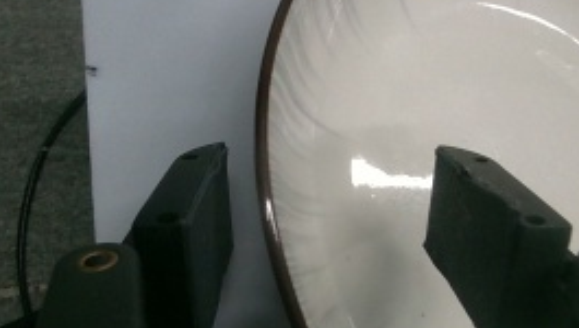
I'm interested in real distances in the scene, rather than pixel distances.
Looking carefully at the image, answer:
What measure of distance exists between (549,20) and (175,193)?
0.456ft

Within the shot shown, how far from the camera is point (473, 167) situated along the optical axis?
88 mm

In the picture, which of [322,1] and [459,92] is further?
[459,92]

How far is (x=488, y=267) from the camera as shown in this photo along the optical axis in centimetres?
7.6

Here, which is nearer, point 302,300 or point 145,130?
point 302,300

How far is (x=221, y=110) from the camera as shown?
0.122 meters

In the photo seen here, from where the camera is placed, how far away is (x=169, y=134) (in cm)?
11.6

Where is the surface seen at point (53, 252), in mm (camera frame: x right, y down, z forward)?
(-341, 129, 683)

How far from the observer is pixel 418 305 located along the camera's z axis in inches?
4.37

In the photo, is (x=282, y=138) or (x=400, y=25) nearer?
(x=282, y=138)

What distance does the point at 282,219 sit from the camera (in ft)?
0.309

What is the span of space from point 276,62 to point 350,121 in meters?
0.034

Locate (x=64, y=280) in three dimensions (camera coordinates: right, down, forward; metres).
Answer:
(-0.030, 0.016, 0.063)

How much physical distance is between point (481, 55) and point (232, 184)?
0.279 feet

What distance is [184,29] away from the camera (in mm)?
126

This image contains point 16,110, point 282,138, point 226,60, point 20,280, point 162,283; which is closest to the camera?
point 162,283

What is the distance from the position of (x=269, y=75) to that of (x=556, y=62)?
11.1cm

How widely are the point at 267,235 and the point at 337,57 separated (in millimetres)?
58

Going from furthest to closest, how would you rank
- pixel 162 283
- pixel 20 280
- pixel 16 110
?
pixel 16 110, pixel 20 280, pixel 162 283

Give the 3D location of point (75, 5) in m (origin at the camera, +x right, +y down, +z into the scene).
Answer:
(-0.353, -0.261, 0.806)

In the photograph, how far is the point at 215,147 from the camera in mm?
98

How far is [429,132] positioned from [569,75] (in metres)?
0.062

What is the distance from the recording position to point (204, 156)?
0.095 m
